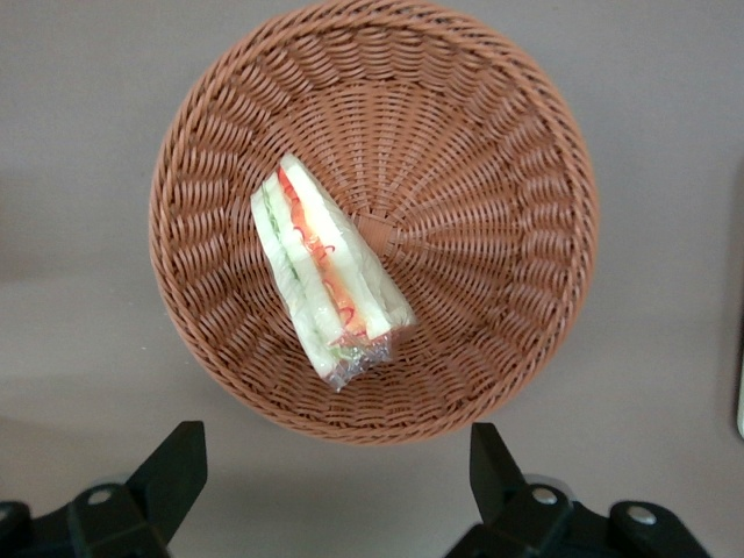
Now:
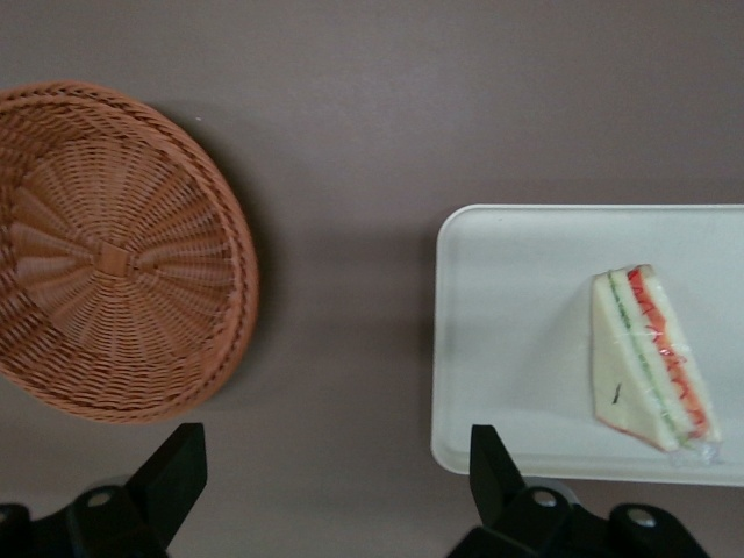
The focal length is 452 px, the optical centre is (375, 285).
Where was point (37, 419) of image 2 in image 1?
[235, 453]
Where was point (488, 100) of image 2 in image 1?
out of view
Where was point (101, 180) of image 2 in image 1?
[362, 135]
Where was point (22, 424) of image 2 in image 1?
[215, 462]
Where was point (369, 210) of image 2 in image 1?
[679, 153]
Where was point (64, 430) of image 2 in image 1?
[269, 464]
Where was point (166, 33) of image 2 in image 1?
out of view
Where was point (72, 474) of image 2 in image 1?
[275, 519]
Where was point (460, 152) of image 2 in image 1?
out of view
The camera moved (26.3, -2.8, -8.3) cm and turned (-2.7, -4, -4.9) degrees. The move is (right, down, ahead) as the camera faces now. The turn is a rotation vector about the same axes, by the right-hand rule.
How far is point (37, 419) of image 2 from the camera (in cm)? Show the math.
Match in image 1: (235, 453)
Lens distortion: small
With the camera's turn undone = (235, 453) rotated by (2.7, 4, 4.9) degrees = (258, 415)
Shift in x = 258 - 37 = 221 px
Pixels from centre = 258 - 375 = -117 px
Depth = (focal length · move right - pixels from centre · move ahead) / shift = (452 · 26.3 - (-117) · (-8.3)) / 221 = (11887.6 - 971.1) / 221 = 10916.5 / 221 = 49.4 cm
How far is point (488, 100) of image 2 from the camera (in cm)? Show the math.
Match in image 1: out of view, so can't triangulate
Depth ≈ 36.3 cm
